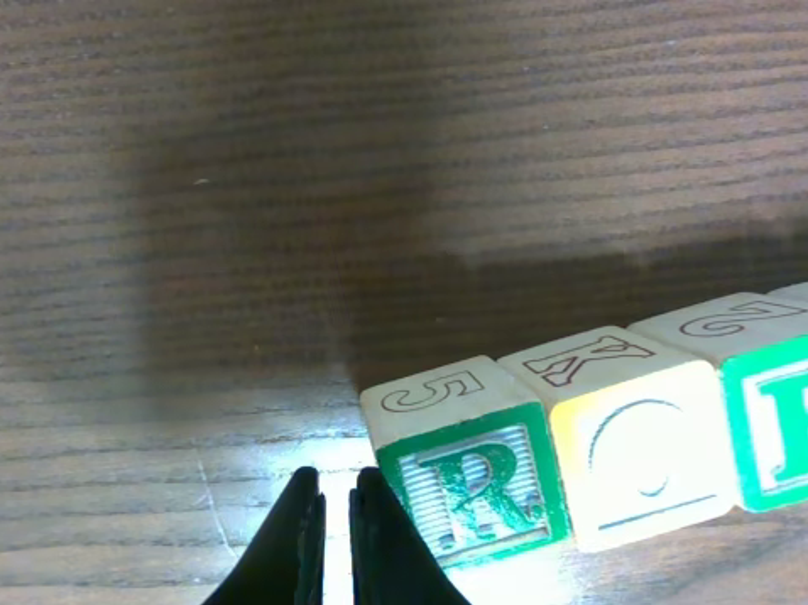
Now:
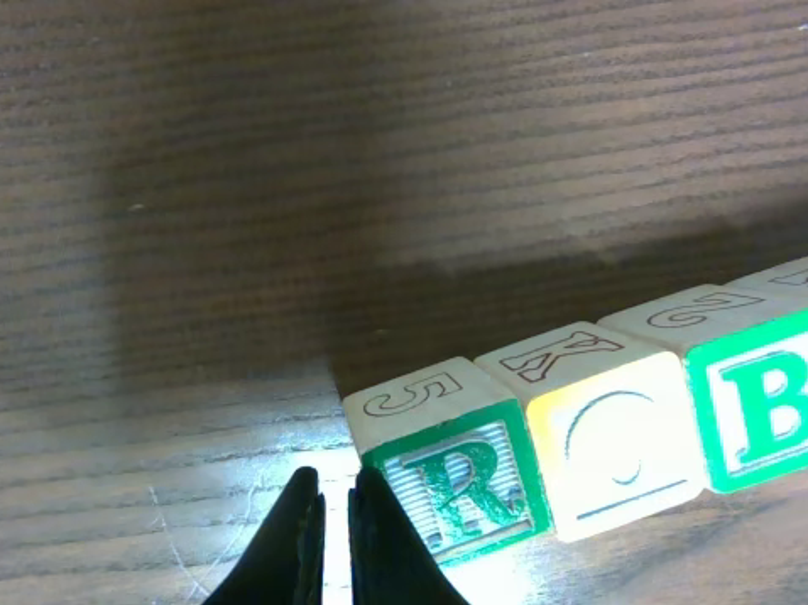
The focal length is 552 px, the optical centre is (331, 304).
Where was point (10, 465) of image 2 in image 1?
[63, 434]
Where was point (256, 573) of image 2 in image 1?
on the gripper
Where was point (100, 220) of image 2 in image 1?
[164, 193]
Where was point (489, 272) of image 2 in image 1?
[554, 265]
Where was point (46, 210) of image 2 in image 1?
[112, 180]
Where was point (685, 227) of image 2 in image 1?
[762, 227]
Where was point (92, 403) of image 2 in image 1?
[146, 376]
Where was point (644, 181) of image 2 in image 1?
[722, 178]
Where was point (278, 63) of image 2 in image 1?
[351, 40]
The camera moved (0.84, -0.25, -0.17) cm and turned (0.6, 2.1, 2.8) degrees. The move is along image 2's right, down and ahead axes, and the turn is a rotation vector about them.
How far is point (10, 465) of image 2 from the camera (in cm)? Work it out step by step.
Match in image 1: (63, 434)
Lens distortion: small
With the camera's turn undone = (63, 434) rotated by (-0.6, -2.1, -2.8) degrees = (44, 456)
Shift in x = 44 - 10 = 34 px
Pixels from centre = 44 - 331 = -287 px
Depth = (focal length * move right - pixels from centre * move ahead) / shift = (552 * 0.84 - (-287) * (-0.17)) / 34 = (463.68 - 48.79) / 34 = 414.89 / 34 = 12.2 cm
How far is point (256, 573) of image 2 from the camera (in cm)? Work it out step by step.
Match in image 1: it moves with the camera, so can't triangulate
Depth ~ 6.2 cm
